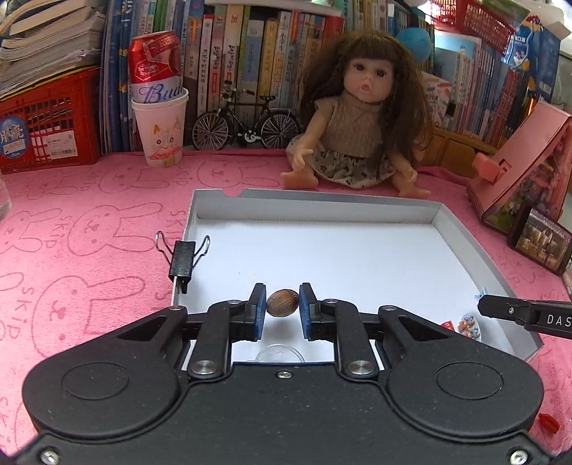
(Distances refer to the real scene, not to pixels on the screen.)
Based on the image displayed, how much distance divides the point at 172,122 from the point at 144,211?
0.123m

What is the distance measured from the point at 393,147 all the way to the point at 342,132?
3.02 inches

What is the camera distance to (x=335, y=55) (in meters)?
0.293

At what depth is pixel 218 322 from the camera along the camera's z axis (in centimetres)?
8.4

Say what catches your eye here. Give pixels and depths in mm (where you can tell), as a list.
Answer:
- small brown nut (282, 302): 159 mm
- pink house (526, 168)
- clear dome (280, 353)
- red crate (47, 122)
- shallow white box lid (443, 222): 303 mm
- toy bicycle (247, 123): 398 mm

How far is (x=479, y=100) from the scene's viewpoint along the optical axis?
1.455 feet

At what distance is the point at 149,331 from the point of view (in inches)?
3.19

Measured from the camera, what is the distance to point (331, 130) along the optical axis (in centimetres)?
35.2

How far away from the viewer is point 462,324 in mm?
191

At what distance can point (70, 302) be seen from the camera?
0.157m

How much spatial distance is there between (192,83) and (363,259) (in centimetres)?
34.9

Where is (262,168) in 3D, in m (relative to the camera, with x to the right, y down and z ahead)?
(-0.031, -0.080, 0.370)

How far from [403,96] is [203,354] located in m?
0.360

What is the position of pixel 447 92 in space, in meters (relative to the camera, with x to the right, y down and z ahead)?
(0.316, -0.259, 0.399)

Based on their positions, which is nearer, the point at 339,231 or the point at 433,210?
the point at 339,231

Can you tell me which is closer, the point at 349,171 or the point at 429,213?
the point at 429,213

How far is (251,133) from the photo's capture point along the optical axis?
1.318ft

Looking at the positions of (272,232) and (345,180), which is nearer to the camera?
(272,232)
